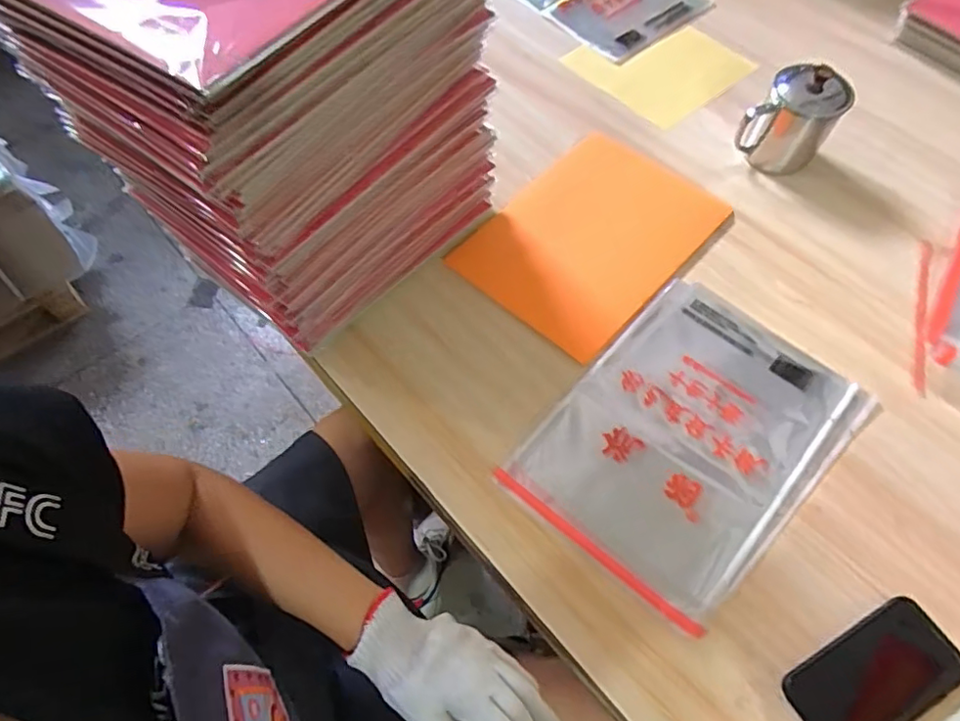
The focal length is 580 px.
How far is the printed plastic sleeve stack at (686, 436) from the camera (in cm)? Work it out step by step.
Edges: (772, 333), (593, 559)
Actual size ≈ 29.8 cm
Size in pixels = sqrt((772 - 593)^2 + (559 - 333)^2) = 288 px
Depth = focal length * actual size / size in pixels = 580 * 29.8 / 288 = 60.0 cm
